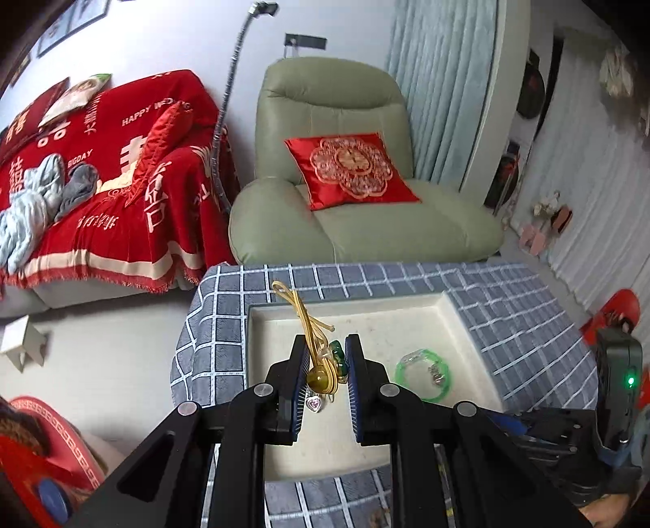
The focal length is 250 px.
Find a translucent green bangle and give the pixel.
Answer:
(423, 378)

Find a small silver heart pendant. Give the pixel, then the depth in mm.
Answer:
[315, 403], 250 mm

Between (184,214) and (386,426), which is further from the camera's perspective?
(184,214)

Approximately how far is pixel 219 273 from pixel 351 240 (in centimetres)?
38.7

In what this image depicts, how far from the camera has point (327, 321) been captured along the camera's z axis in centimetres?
33.7

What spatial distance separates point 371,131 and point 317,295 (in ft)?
3.238

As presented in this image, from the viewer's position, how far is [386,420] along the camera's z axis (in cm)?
6.7

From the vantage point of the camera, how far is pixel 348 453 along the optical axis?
0.213 metres

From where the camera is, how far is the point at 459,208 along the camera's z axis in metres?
0.861

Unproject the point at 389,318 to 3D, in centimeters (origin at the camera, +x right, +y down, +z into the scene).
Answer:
(9.0, 5.8, 35.4)

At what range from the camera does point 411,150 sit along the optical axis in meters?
1.158

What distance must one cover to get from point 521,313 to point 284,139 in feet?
3.334

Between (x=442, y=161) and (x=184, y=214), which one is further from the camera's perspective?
(x=442, y=161)

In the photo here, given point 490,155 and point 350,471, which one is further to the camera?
point 490,155

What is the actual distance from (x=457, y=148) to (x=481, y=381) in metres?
1.117

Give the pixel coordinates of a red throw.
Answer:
(120, 167)

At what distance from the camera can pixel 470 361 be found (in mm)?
298

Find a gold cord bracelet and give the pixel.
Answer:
[315, 345]

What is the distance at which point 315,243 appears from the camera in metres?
0.612

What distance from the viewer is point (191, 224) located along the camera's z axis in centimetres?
66.6

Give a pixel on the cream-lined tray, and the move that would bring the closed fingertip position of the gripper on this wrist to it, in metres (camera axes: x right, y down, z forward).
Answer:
[459,321], offset (0.192, 0.029, 0.197)

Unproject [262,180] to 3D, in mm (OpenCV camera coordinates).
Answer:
(-235, -348, 831)
